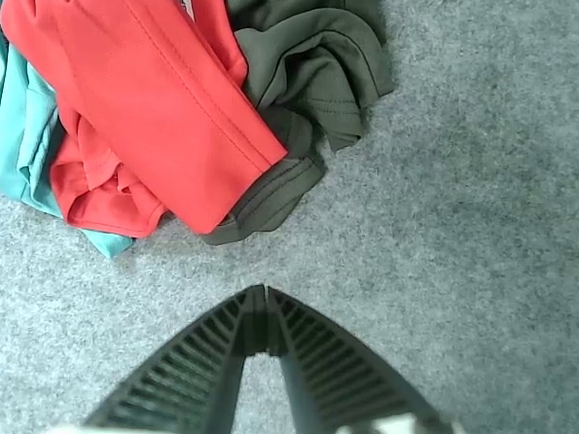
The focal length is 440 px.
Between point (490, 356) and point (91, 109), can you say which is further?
point (490, 356)

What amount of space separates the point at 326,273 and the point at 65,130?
0.499ft

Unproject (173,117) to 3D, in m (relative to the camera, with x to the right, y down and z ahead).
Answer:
(-0.046, -0.040, 0.175)

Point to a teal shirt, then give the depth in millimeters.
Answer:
[20,136], 219 millimeters

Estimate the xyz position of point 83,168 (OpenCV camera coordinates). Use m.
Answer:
(-0.102, -0.024, 0.217)

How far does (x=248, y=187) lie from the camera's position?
193mm

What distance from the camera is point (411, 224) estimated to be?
242 mm

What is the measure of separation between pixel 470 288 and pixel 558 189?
69 mm

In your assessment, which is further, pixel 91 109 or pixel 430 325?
pixel 430 325

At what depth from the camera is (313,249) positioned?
24.4 cm

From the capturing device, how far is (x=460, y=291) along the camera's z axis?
247 millimetres

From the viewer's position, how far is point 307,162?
214mm

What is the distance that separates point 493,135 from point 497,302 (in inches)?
3.58

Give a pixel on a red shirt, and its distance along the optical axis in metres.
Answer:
(147, 97), 0.172 metres

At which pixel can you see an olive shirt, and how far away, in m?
(312, 58), 0.202 m

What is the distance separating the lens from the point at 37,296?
0.250 m

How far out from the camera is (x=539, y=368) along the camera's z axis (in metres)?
0.252

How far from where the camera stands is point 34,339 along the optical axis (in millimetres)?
254

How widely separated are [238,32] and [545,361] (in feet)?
0.782
